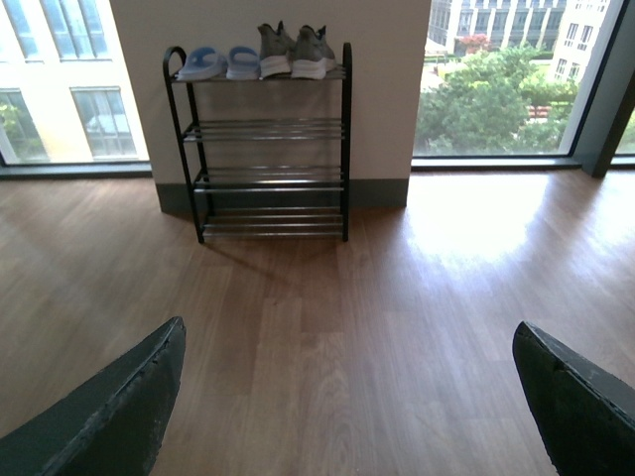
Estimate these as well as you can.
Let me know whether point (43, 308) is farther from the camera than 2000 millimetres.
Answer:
nope
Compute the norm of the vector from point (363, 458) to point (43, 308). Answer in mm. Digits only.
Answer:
835
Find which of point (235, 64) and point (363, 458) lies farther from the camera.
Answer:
point (235, 64)
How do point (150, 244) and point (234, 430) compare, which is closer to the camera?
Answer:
point (234, 430)
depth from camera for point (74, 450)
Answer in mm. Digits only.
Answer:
60
